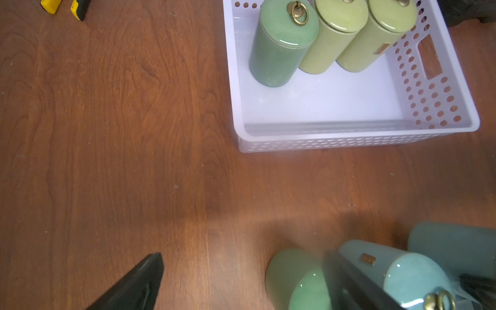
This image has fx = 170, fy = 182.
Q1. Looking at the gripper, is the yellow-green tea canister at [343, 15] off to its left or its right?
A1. Right.

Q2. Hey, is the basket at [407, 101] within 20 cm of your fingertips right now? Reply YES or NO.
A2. NO.

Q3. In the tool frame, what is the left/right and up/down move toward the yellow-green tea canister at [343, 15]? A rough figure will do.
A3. Right: 13 cm, up: 14 cm.

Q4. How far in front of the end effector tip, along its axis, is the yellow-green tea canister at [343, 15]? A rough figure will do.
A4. 22 cm.

